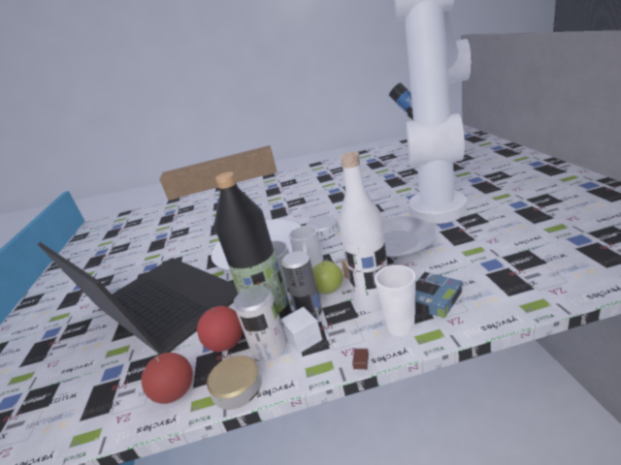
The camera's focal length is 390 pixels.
Say whether the cube near (301, 329) is located less than 400 millimeters from the camera that shot this. Yes or no?
Answer:
no
How far apart are the cube near (301, 329) and the bottle near (247, 243) in real space, point to point, in mm?
Answer:
175
The bottle near (247, 243): less than 400 millimeters from camera? Yes or no?
Answer:
no
which one is more distant the can near (234, 382) or the mug near (307, 243)
Answer:
mug
Find the depth of the surface at (479, 205). Report lengths in mm.
Answer:
1003
Let me check the distance from the can near (234, 382) to the mug near (307, 243). Report lengths in mm.
Answer:
360
What distance separates the surface at (421, 120) from the camera, in mm?
Answer:
895
